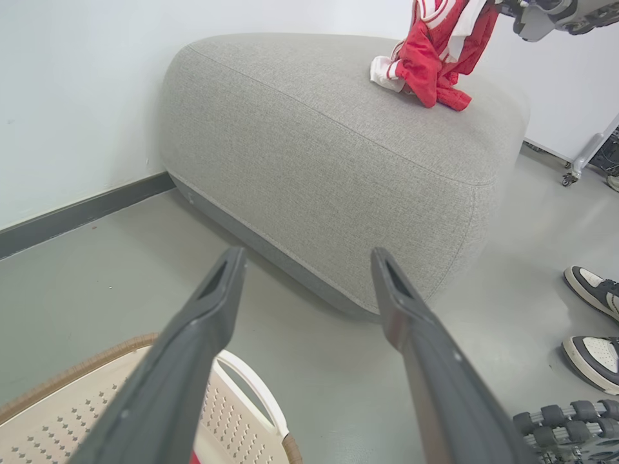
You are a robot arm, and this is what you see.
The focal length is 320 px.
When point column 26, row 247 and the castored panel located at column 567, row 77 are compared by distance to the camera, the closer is point column 26, row 247.
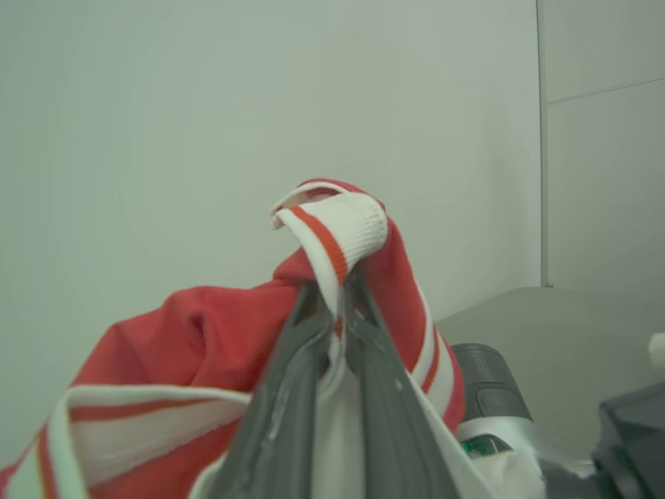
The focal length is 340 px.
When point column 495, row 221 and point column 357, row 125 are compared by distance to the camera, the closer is point column 357, row 125.
